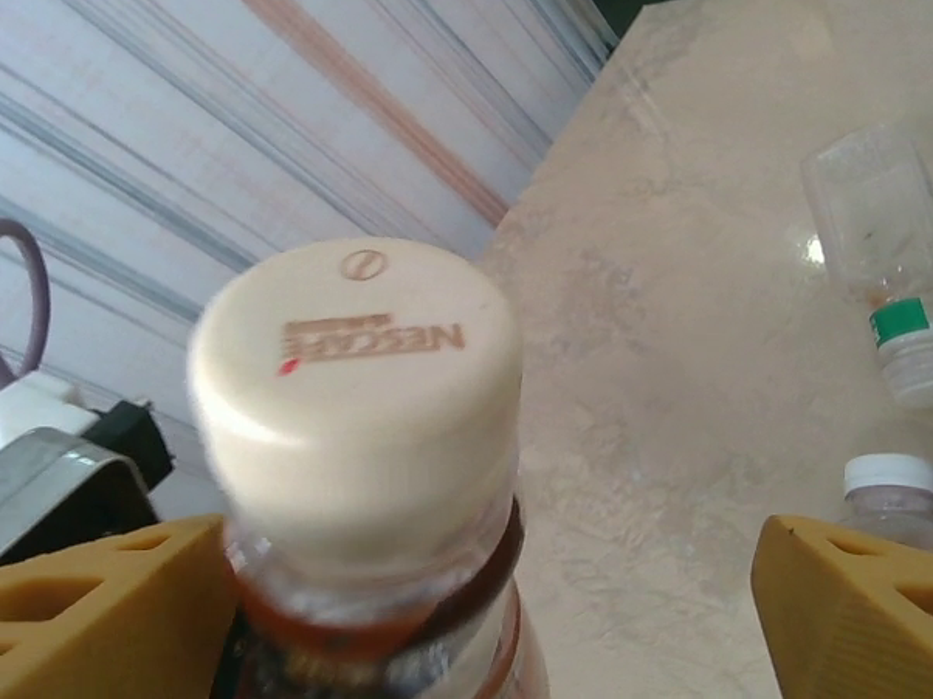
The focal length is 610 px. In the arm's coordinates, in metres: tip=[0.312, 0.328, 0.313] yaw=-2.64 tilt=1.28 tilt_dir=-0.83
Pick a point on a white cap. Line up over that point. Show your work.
White cap: pixel (873, 470)
Where the gripper would land: below the picture
Offset right in the picture: about 0.030 m
Offset up in the picture: about 0.107 m
Picture right, in the arm's axes = (cos(yaw), sin(yaw)) = (cos(-2.64), sin(-2.64)) = (-0.877, -0.481)
Picture up, in the arm's axes = (-sin(yaw), cos(yaw)) = (0.481, -0.877)
Move = offset right * picture right + offset up * picture up = 0.030 * (-0.877, -0.481) + 0.107 * (0.481, -0.877) = (0.025, -0.108) m
Target = tip + move = (0.312, 0.328) + (0.025, -0.108) = (0.337, 0.220) m
Distance to move = sqrt(0.025^2 + (-0.108)^2) = 0.111 m
Lined up already (within 0.02 m)? 0.111 >= 0.02, so no
